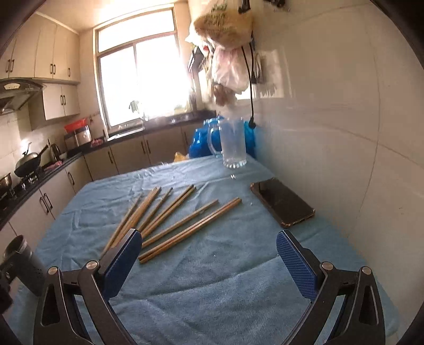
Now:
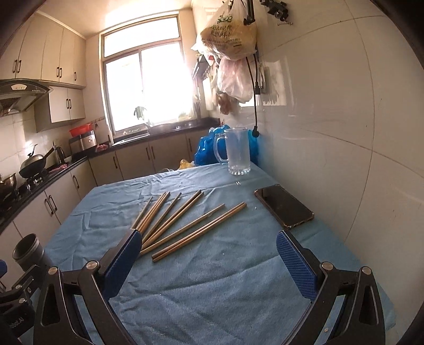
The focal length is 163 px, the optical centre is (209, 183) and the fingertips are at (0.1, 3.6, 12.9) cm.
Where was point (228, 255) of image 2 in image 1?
[219, 257]
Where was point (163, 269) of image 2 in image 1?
[150, 272]
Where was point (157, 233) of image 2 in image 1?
[145, 232]
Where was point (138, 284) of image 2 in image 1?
[124, 288]
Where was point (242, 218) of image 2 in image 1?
[237, 215]
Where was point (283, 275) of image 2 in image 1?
[281, 281]
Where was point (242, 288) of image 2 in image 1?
[235, 296]
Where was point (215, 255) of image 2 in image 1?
[206, 257]
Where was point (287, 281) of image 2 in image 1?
[284, 287]
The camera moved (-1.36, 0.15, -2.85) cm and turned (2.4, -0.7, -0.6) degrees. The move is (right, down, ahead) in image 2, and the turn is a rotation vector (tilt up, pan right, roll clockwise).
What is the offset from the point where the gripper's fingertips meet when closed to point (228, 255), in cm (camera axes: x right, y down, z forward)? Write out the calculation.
In image 1: (219, 257)
Lens distortion: too large to triangulate
Depth ≈ 24.9 cm
Right of the camera ≈ 3.2 cm
Down from the camera ≈ 12.0 cm
From the fingertips = (right, down, depth) - fingertips = (3.2, 12.0, 24.9) - (0.1, 3.6, 12.9) = (3.1, 8.4, 12.0) cm
Between the fingers? no
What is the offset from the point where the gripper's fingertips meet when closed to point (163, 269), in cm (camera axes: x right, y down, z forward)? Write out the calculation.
In image 1: (150, 272)
Lens distortion: too large to triangulate
Depth ≈ 23.5 cm
Right of the camera ≈ -7.5 cm
Down from the camera ≈ 14.2 cm
From the fingertips = (right, down, depth) - fingertips = (-7.5, 14.2, 23.5) - (0.1, 3.6, 12.9) = (-7.6, 10.6, 10.6) cm
Between the fingers? no
